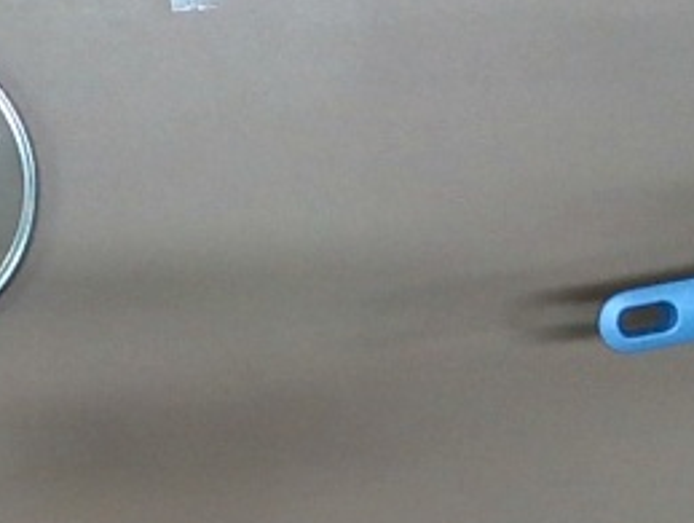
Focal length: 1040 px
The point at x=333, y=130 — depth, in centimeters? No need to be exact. Somewhere near 56 cm.
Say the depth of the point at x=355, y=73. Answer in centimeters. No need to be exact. 56 cm.
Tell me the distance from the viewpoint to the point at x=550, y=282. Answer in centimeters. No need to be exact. Approximately 59 cm.
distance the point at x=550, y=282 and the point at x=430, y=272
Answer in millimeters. Straight line: 68 mm.
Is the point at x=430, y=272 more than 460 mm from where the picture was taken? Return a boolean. true
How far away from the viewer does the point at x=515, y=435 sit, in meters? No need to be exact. Close to 0.60 m.
